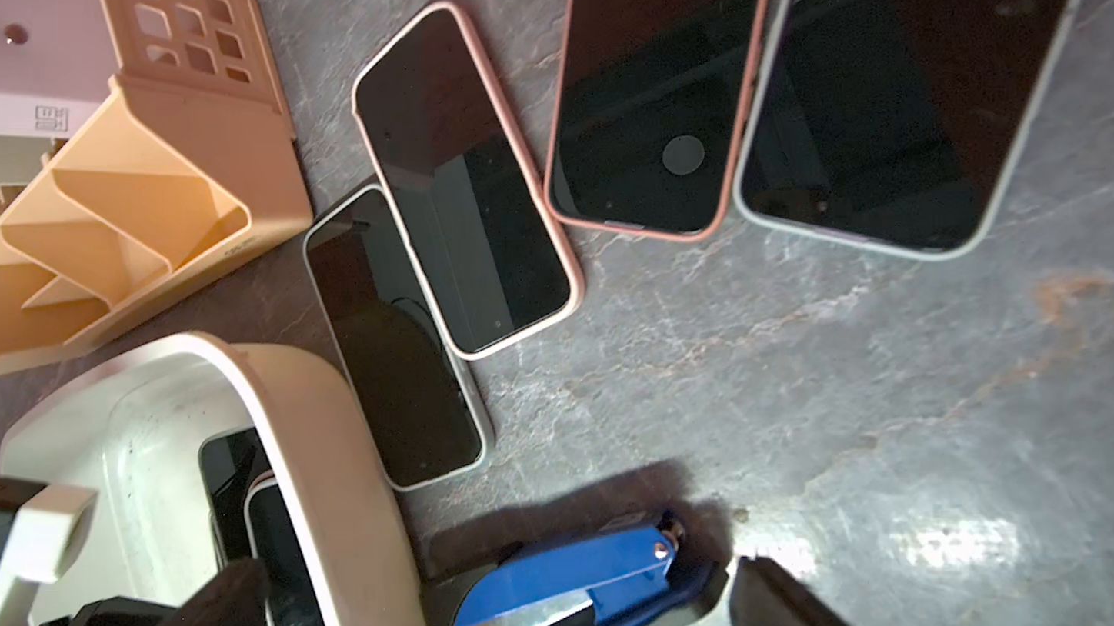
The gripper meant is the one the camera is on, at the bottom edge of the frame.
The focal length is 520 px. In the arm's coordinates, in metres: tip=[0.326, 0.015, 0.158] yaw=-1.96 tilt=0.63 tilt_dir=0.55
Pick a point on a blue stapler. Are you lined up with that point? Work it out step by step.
Blue stapler: pixel (549, 612)
Where the gripper would land if it went straight down: (670, 392)
Error right in the picture ≈ -0.044 m
Error up in the picture ≈ -0.097 m
Picture right, in the arm's axes = (cos(yaw), sin(yaw)) = (cos(-1.96), sin(-1.96)) = (-0.379, -0.925)
Picture up, in the arm's axes = (-sin(yaw), cos(yaw)) = (0.925, -0.379)
Move = error right × picture right + error up × picture up = -0.044 × (-0.379, -0.925) + (-0.097) × (0.925, -0.379) = (-0.073, 0.077) m
New position = tip + move = (0.326, 0.015) + (-0.073, 0.077) = (0.253, 0.092) m
Length of the move = √((-0.073)² + 0.077²) = 0.106 m
Lined up (within 0.02 m)? 0.106 ≥ 0.02, so no
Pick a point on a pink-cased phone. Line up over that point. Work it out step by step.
Pink-cased phone: pixel (441, 7)
Where the gripper would land if it went straight down: (670, 392)
Error right in the picture ≈ -0.106 m
Error up in the picture ≈ 0.160 m
Picture right, in the arm's axes = (cos(yaw), sin(yaw)) = (cos(-1.96), sin(-1.96)) = (-0.379, -0.925)
Picture up, in the arm's axes = (-sin(yaw), cos(yaw)) = (0.925, -0.379)
Move = error right × picture right + error up × picture up = -0.106 × (-0.379, -0.925) + 0.160 × (0.925, -0.379) = (0.188, 0.037) m
New position = tip + move = (0.326, 0.015) + (0.188, 0.037) = (0.514, 0.052) m
Length of the move = √(0.188² + 0.037²) = 0.192 m
Lined up already (within 0.02 m)? 0.192 ≥ 0.02, so no
